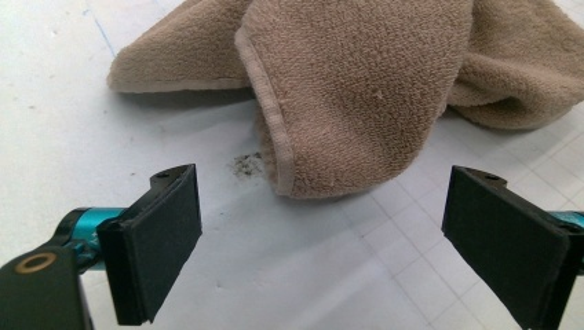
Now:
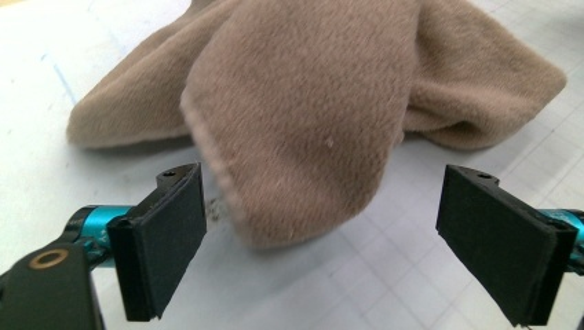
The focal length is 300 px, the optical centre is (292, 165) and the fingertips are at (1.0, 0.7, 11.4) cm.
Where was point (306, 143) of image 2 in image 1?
[355, 95]
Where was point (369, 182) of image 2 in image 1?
[414, 140]
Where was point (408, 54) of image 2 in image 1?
[468, 11]
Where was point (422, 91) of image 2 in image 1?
[469, 62]
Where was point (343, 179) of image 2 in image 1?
[388, 135]
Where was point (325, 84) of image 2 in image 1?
[381, 35]
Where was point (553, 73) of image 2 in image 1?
out of view
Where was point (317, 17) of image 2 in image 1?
out of view
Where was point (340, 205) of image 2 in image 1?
[381, 163]
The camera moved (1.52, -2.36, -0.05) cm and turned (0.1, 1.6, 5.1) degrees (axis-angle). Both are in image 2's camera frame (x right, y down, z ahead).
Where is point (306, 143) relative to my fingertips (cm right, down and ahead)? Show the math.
In image 1: (355, 95)
Lens distortion: small
With the camera's turn undone = (355, 95) rotated by (-0.1, -1.6, -5.1) degrees = (340, 91)
Disparity in y = 91 - 143 = -52 px
Pixels from centre = 91 - 165 = -74 px
Depth = (focal length · move down - pixels from centre · move ahead) / disparity = (300 · (-2.36) - (-74) · (-0.05)) / (-52) = (-708 - 3.7) / (-52) = -711.7 / (-52) = 13.7 cm
Right of the camera = (x - centre x) · depth / focal length = (306 - 292) · 13.7 / 300 = 0.6 cm
Down from the camera = (y - centre y) · depth / focal length = (143 - 165) · 13.7 / 300 = -1.0 cm
Offset = (right, down, depth) - fingertips = (0.6, -1.0, 13.7) - (1.0, 0.7, 11.4) = (-0.4, -1.7, 2.3) cm
If I closed now, would that point be between the fingertips? no
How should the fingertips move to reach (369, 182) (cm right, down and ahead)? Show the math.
In image 1: (414, 140)
Lens distortion: small
With the camera's turn undone = (414, 140) rotated by (-0.1, -1.6, -5.1) degrees = (402, 131)
Disparity in y = 131 - 182 = -51 px
Pixels from centre = 131 - 165 = -34 px
Depth = (focal length · move down - pixels from centre · move ahead) / disparity = (300 · (-2.36) - (-34) · (-0.05)) / (-51) = (-708 - 1.7) / (-51) = -709.7 / (-51) = 13.9 cm
Right of the camera = (x - centre x) · depth / focal length = (369 - 292) · 13.9 / 300 = 3.6 cm
Down from the camera = (y - centre y) · depth / focal length = (182 - 165) · 13.9 / 300 = 0.8 cm
Offset = (right, down, depth) - fingertips = (3.6, 0.8, 13.9) - (1.0, 0.7, 11.4) = (2.6, 0.1, 2.5) cm
If I closed now, would that point be between the fingertips? no
